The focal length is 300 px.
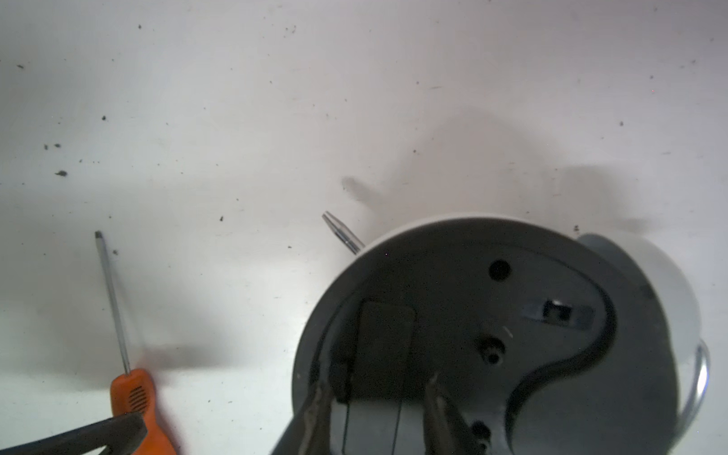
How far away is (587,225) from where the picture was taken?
129mm

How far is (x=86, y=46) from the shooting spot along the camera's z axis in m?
0.139

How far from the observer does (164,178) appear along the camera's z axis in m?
0.147

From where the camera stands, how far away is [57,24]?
5.46 inches

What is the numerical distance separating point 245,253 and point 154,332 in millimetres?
71

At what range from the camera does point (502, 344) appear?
0.298 ft

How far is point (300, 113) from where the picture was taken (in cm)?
13.3

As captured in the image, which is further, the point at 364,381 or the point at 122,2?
the point at 122,2

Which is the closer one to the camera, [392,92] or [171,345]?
[392,92]

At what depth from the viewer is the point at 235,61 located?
0.434 feet

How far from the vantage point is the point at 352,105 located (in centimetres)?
13.0

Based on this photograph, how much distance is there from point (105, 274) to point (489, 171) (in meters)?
0.198

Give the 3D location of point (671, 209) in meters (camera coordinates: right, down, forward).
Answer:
(0.129, -0.007, 0.124)

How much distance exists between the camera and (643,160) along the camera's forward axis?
0.122 meters

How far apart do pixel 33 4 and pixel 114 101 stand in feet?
0.167

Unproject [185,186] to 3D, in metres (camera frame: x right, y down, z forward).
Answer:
(-0.086, -0.018, 0.146)

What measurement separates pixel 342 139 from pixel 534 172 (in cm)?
8.4

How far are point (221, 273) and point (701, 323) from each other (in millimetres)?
225

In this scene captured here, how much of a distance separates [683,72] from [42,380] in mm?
350

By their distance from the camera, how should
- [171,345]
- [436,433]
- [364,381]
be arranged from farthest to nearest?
[171,345] > [364,381] > [436,433]

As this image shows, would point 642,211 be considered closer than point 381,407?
No

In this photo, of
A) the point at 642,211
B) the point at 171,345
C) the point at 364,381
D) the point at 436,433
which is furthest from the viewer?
the point at 171,345

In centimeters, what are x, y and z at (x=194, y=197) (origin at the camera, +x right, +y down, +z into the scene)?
(-8.1, -1.4, 14.7)
